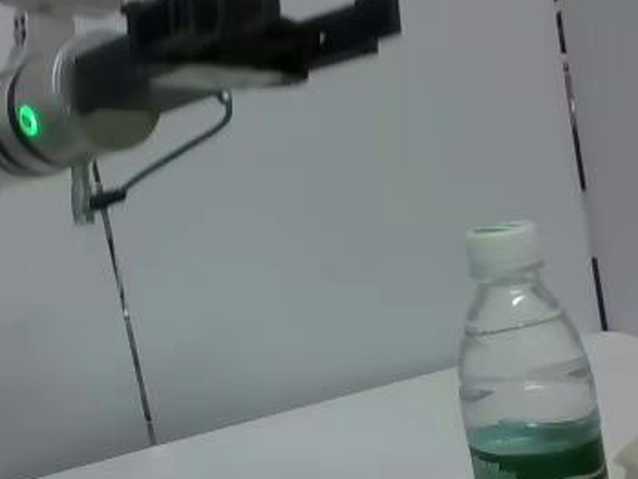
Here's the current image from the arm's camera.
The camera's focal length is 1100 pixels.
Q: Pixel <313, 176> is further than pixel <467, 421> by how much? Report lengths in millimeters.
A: 415 mm
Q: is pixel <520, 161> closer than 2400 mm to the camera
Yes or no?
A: yes
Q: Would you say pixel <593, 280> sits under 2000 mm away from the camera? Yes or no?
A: yes
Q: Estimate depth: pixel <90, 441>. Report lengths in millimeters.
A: 912 mm
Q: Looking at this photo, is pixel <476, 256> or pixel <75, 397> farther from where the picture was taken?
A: pixel <75, 397>
